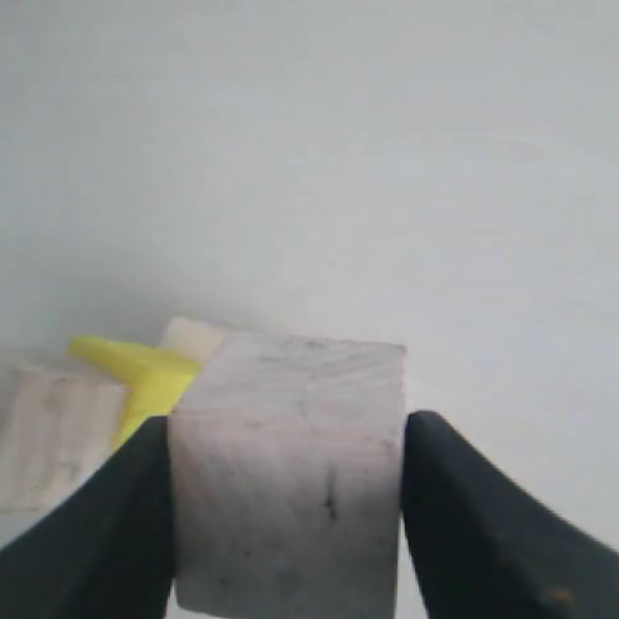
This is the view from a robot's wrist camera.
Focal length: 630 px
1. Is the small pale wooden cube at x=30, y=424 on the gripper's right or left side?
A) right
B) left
B
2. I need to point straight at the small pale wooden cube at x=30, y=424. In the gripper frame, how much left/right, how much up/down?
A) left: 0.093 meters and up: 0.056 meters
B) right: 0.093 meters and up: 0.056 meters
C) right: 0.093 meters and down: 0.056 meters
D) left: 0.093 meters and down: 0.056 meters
D
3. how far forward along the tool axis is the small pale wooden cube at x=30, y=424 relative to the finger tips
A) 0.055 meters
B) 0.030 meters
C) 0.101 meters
C
